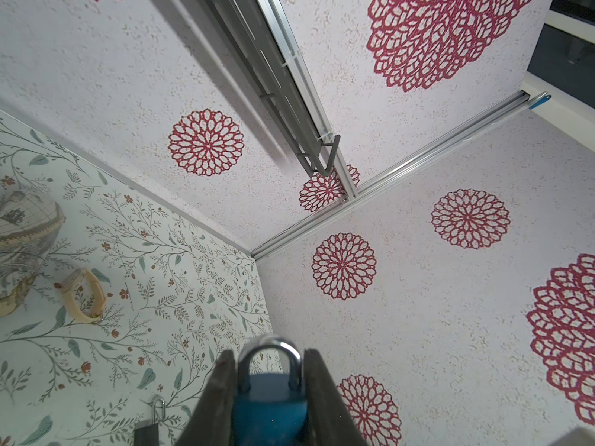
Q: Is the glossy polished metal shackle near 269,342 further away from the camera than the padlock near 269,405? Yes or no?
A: Yes.
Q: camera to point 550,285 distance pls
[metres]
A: 0.616
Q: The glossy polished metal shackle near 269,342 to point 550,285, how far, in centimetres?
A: 77.8
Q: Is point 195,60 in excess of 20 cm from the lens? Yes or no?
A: Yes.
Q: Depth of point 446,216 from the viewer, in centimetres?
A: 75.6
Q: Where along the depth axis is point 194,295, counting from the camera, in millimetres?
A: 530
